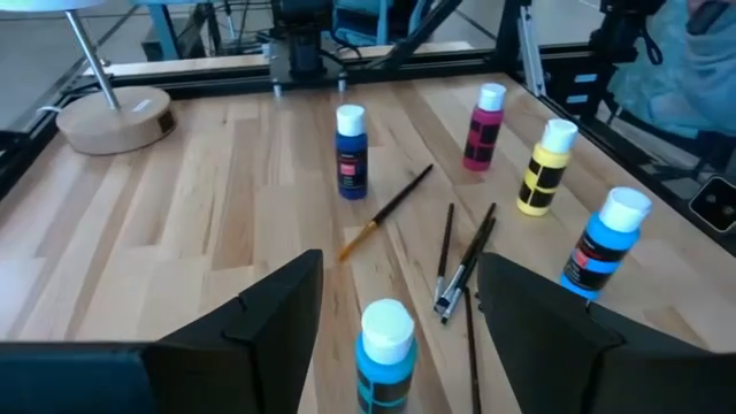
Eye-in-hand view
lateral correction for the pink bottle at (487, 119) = right
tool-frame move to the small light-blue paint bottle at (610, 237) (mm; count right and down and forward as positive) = [+163, +55, +150]
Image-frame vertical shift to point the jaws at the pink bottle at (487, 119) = up
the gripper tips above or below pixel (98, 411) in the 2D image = above
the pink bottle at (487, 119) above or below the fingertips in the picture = above
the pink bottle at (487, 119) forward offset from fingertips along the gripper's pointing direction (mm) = 321
